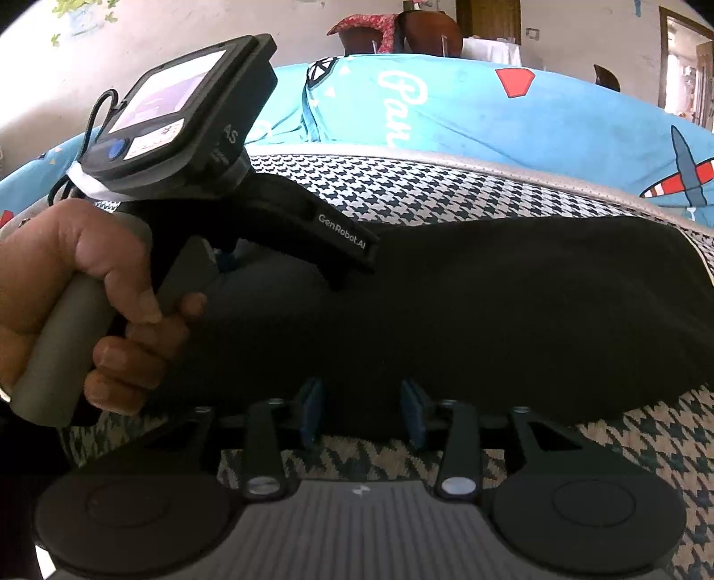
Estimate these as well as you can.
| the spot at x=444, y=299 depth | 206 millimetres |
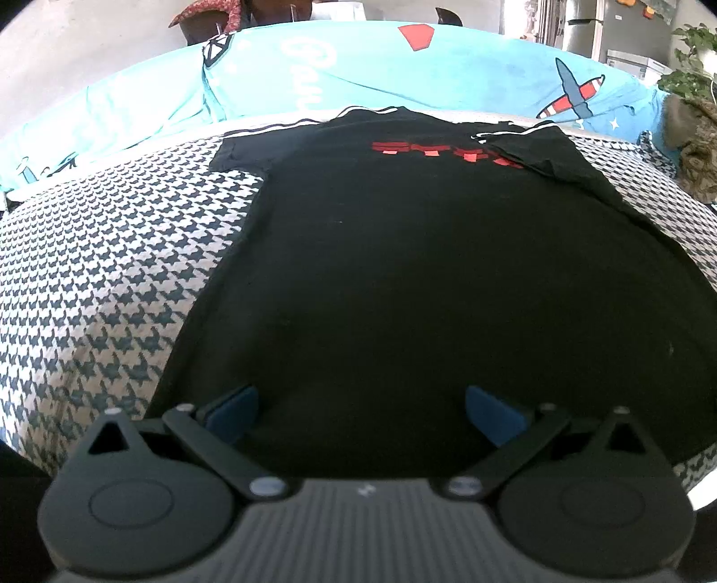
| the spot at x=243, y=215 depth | 274 millimetres |
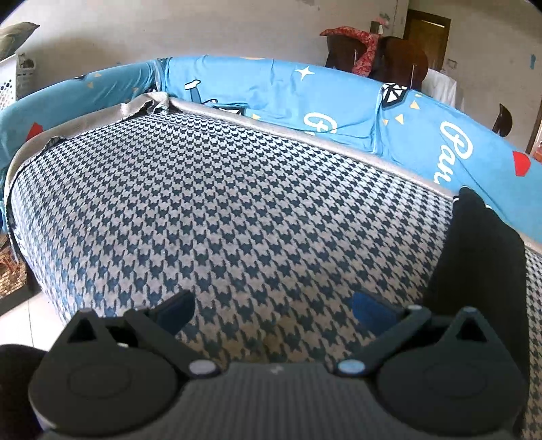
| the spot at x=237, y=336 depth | 187 millimetres |
